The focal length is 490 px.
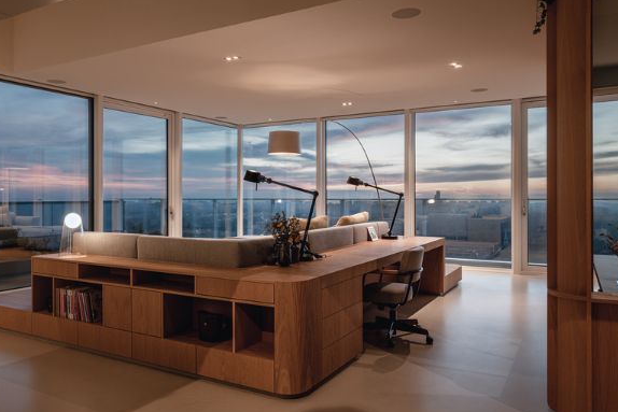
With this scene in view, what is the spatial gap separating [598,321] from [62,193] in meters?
6.30

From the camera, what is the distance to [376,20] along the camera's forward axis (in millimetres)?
4089

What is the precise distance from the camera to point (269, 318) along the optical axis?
11.5ft

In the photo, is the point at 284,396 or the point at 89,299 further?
the point at 89,299

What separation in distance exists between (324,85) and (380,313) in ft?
9.70

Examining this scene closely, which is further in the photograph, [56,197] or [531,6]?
[56,197]

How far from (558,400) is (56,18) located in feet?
18.9

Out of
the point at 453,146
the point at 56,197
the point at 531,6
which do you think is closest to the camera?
the point at 531,6

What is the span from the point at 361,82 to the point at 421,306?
2810 mm

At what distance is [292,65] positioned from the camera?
538 centimetres

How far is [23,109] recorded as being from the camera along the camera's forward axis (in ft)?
20.1

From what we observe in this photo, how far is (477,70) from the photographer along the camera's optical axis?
570 cm

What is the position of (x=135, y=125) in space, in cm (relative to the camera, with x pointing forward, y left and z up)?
(779, 281, 131)

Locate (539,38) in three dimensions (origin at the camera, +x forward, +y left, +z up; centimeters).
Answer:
(462, -211, 155)

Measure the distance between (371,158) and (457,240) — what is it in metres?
1.99

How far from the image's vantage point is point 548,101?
2.87 m

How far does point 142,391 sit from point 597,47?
3314mm

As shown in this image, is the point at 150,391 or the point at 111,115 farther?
the point at 111,115

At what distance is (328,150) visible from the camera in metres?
8.93

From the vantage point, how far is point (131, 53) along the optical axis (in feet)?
15.9

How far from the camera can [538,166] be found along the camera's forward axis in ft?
24.8

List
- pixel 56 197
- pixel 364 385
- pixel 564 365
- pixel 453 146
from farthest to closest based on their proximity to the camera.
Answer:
pixel 453 146
pixel 56 197
pixel 364 385
pixel 564 365

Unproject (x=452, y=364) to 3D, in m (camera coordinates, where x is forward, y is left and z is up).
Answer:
(3.72, -1.05, -1.17)
